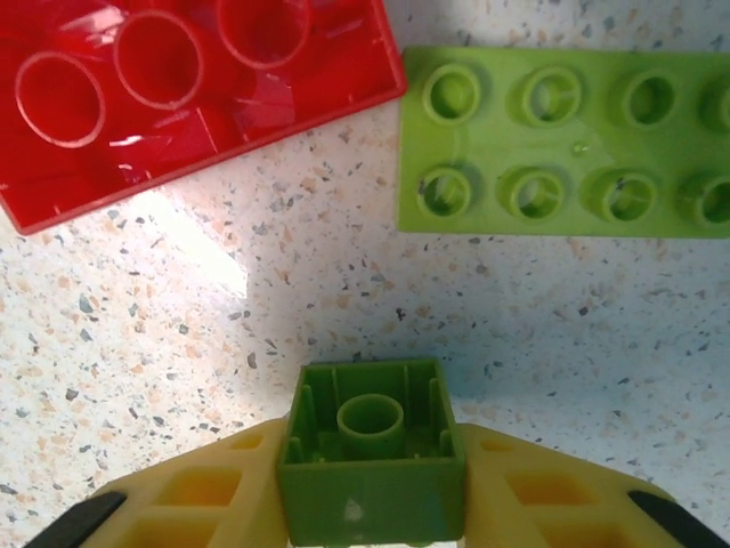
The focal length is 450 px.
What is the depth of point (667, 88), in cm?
7.2
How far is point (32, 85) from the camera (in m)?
0.06
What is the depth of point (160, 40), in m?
0.06
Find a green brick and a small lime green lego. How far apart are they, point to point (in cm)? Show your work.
Green brick: pixel (371, 467), depth: about 7.4 cm
Small lime green lego: pixel (526, 142), depth: about 7.7 cm
Gap across the image: about 6.1 cm
Depth gap = 7.7 - 7.4 = 0.3 cm
Straight-line distance = sqrt(gap across the image^2 + depth gap^2) = sqrt(6.1^2 + 0.3^2) = 6.1 cm
